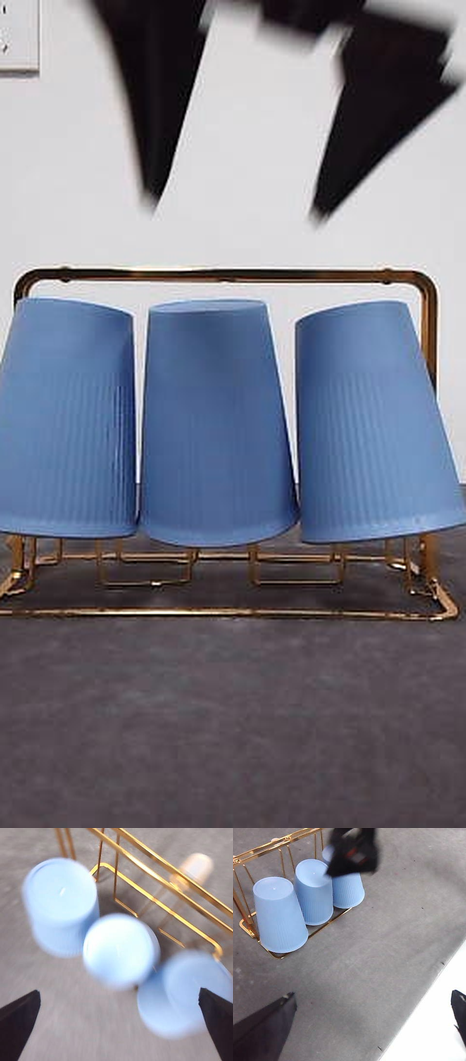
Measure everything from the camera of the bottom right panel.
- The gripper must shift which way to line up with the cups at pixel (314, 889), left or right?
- My answer: left.
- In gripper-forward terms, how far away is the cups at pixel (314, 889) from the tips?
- Approximately 267 mm.
